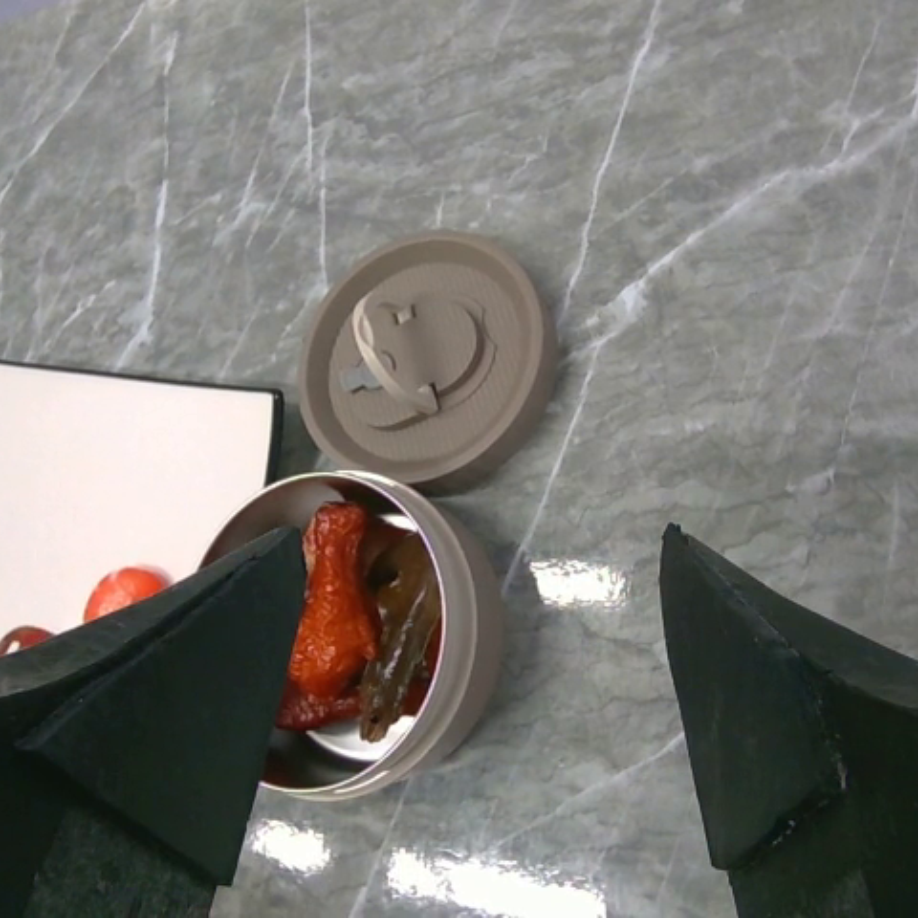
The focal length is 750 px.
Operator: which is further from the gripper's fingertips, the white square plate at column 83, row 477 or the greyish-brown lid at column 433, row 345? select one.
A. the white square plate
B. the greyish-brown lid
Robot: A.
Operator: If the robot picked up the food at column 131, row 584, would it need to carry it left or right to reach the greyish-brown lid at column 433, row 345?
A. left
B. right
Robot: B.
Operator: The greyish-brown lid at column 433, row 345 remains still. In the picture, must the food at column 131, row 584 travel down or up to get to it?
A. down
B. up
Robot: B.
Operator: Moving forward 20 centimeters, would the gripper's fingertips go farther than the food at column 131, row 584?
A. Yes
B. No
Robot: A.
